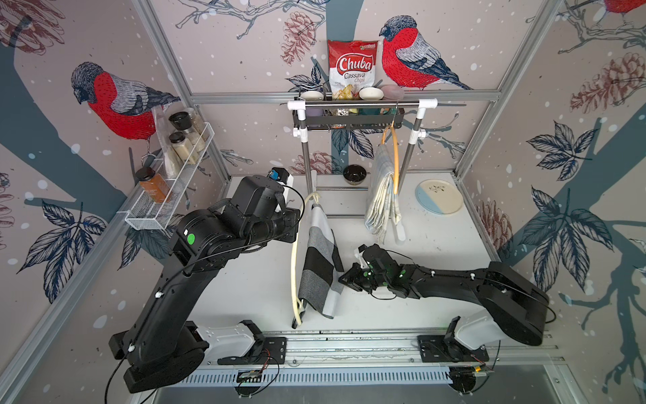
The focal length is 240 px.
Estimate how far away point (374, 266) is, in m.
0.676
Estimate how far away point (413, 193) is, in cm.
115.4
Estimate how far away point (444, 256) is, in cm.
96.2
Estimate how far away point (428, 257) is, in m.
0.966
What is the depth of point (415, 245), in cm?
97.8
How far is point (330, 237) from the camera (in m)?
0.821
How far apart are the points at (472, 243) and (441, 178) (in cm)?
35.5
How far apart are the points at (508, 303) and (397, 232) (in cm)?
54.2
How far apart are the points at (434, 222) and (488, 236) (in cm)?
23.8
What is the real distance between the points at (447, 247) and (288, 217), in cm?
74.5
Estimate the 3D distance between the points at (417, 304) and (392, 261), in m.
0.271
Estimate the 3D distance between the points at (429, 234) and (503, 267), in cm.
54.1
